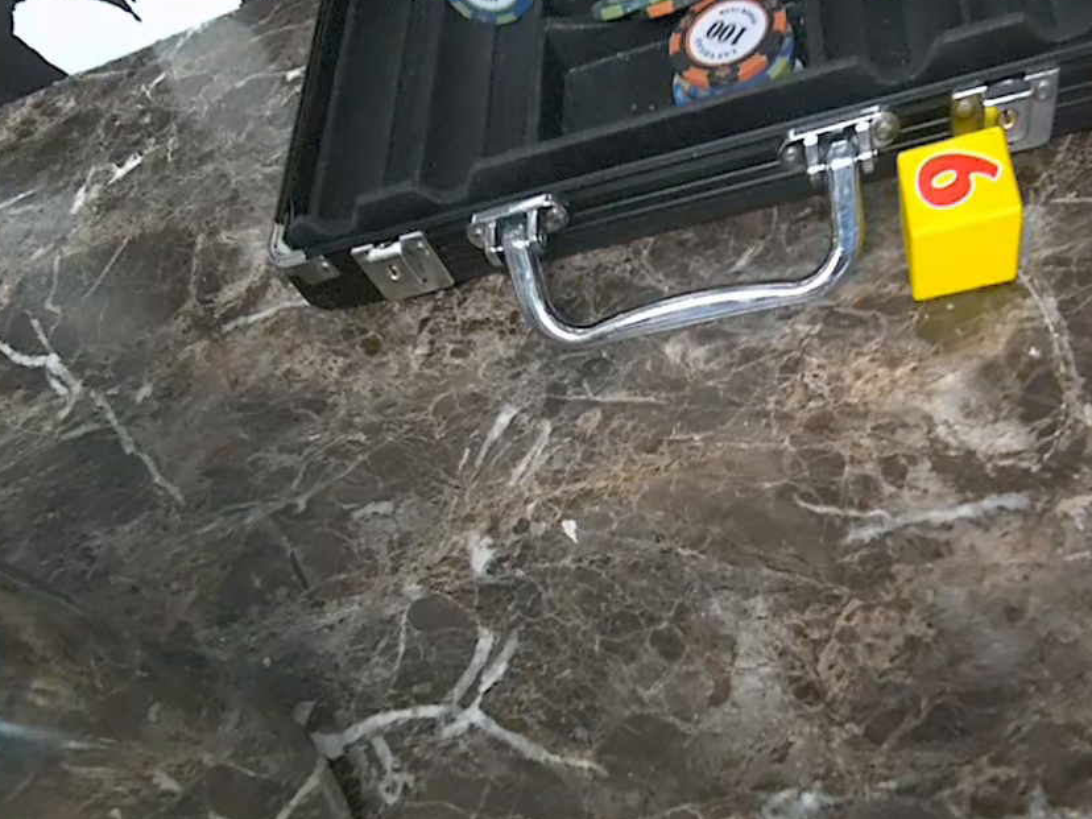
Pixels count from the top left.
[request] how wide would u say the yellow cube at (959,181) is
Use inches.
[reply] Approximately 1.1 in.
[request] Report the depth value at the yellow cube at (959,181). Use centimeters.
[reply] It's about 23.1 cm away.
